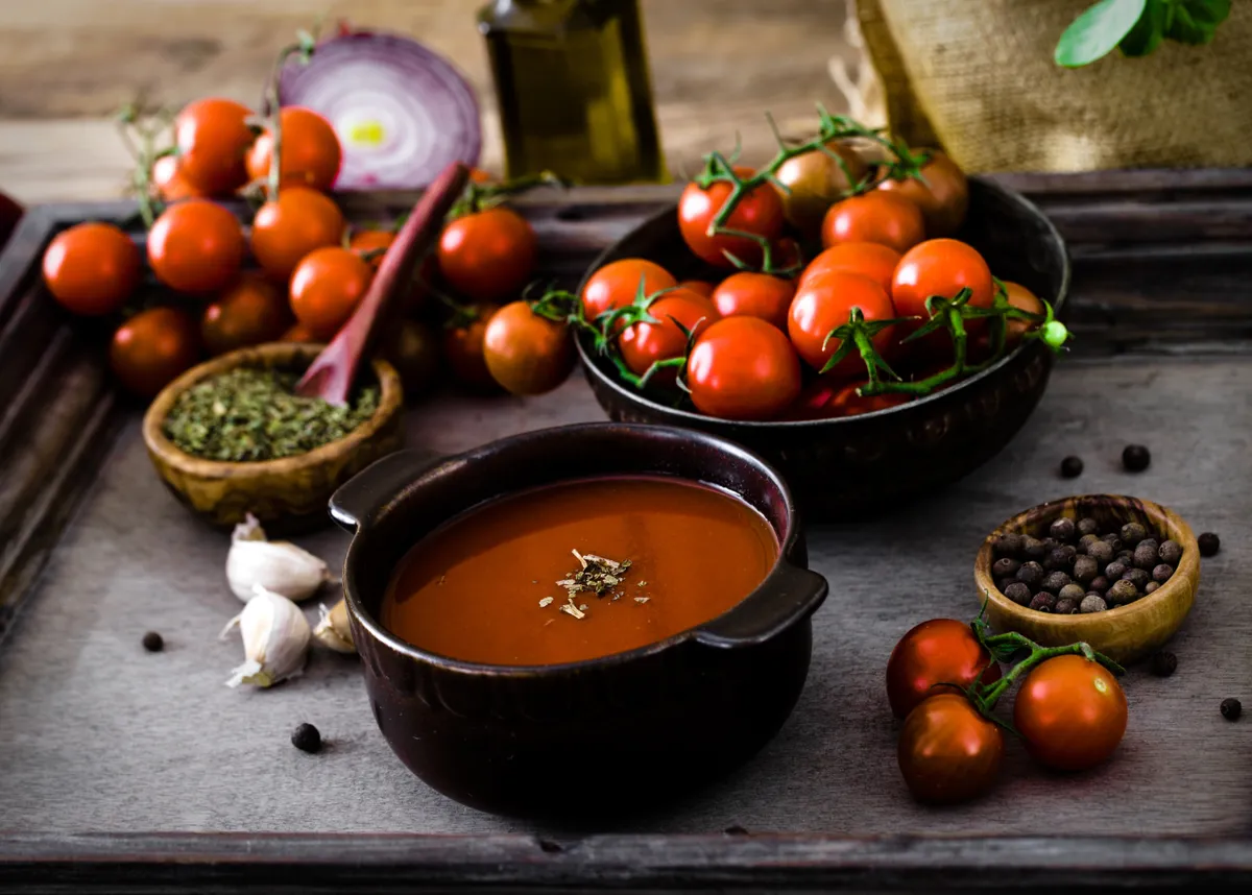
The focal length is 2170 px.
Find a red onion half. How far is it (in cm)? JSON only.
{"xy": [388, 109], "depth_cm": 93.6}
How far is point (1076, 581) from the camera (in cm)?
64.1
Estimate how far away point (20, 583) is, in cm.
73.5
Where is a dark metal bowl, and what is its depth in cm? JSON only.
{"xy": [894, 432], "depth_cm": 66.0}
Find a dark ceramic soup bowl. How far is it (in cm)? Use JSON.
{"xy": [578, 701], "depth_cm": 56.6}
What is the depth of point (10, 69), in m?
1.21
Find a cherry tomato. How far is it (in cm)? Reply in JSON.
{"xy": [1070, 712], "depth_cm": 59.0}
